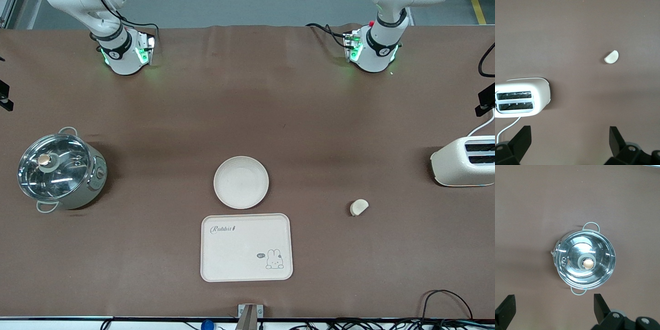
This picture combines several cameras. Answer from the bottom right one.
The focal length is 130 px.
- How far does the pot at column 585, row 262 lie from the point of view of this shot?
- 0.478 meters
- How far must the arm move sideways so the gripper is aligned with the pot at column 585, row 262?
- 0.092 meters to the right
